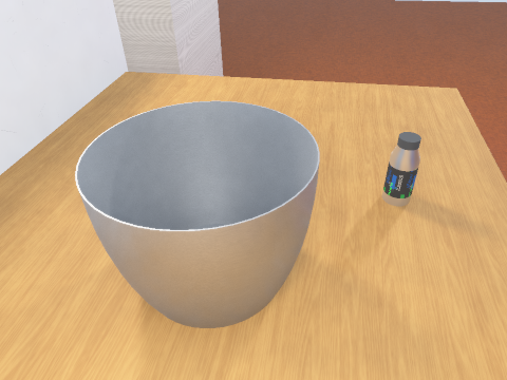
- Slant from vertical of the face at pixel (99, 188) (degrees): 4 degrees
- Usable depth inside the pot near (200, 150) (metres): 0.176 m
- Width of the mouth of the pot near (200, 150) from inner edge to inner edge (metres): 0.239 m
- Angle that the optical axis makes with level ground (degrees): 37 degrees
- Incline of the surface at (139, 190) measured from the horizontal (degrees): 80 degrees
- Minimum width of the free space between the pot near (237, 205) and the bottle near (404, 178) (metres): 0.171 m
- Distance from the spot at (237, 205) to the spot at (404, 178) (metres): 0.244 m
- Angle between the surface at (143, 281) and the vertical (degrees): 9 degrees
